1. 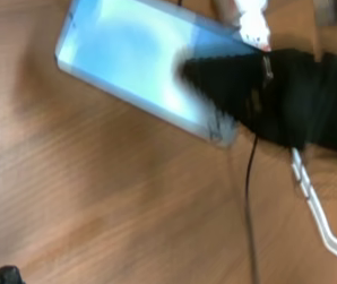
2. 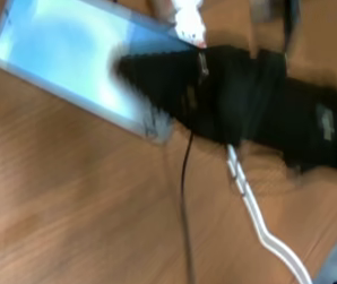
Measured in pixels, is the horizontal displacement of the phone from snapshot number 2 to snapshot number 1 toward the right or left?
right
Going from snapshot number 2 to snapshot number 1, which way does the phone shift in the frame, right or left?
right
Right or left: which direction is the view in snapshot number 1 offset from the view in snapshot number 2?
left
